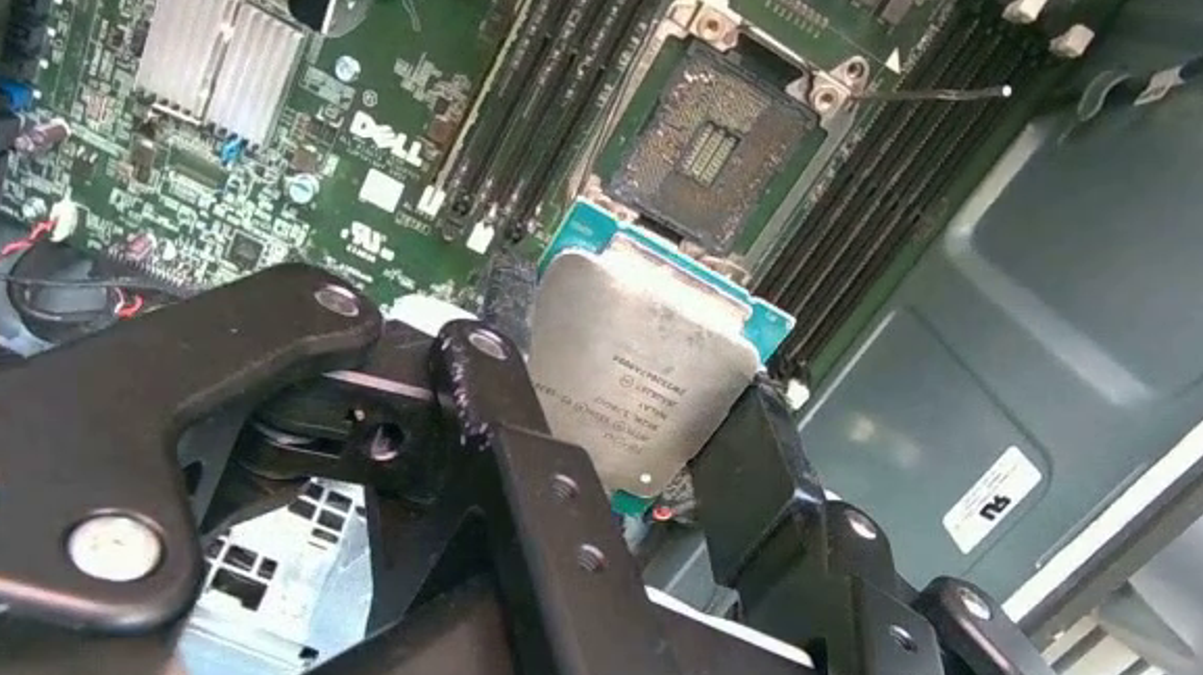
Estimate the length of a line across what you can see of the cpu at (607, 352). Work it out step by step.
Real size: about 4.0 cm
Edges: (535, 308), (722, 422)
Size in pixels = sqrt((722 - 535)^2 + (422 - 308)^2) = 219 px
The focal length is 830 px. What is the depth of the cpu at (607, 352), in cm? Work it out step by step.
Distance from the camera = focal length * real size / size in pixels = 830 * 4.0 / 219 = 15.2 cm
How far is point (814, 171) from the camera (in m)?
0.293
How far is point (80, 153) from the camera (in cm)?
28.8
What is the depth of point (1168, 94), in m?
0.238
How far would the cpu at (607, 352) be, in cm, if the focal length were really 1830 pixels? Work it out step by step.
Distance from the camera = focal length * real size / size in pixels = 1830 * 4.0 / 219 = 33.4 cm
